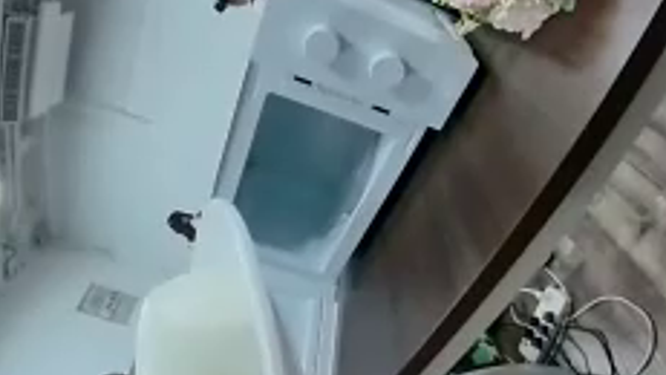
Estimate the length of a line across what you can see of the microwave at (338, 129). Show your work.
True span: about 24.5 cm
Endpoints: (245, 74), (403, 169)
Span in the image = sqrt((403 - 245)^2 + (169 - 74)^2) = 184 px
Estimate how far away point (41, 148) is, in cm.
400.3
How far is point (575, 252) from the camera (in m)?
1.25
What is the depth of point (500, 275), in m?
0.38
